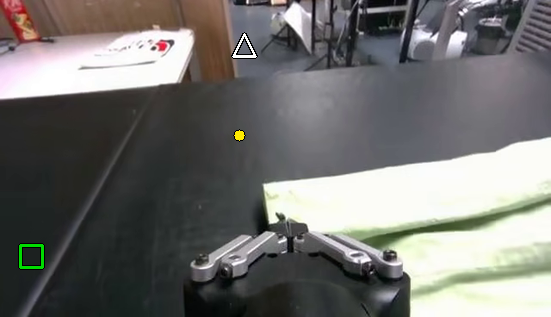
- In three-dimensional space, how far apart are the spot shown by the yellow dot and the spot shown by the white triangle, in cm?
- 340.1 centimetres.
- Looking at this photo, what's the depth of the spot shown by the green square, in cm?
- 27.6 centimetres.
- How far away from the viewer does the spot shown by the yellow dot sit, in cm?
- 43.2 centimetres.
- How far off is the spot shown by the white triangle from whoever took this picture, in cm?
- 352.3 centimetres.
